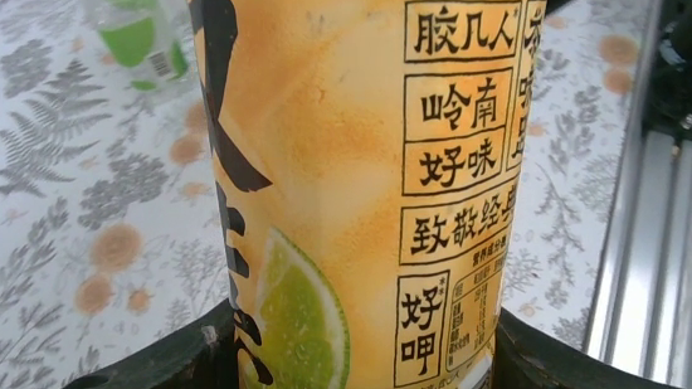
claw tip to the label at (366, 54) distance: 98 mm
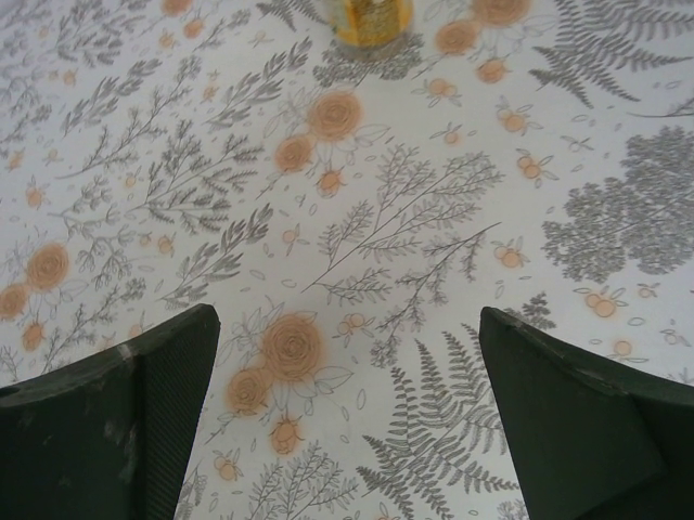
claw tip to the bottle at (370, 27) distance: 225 mm
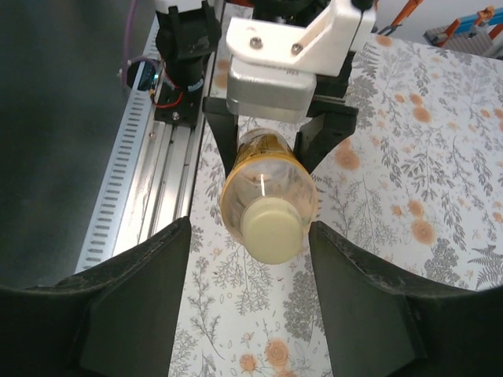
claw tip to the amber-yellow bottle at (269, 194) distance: 25 mm
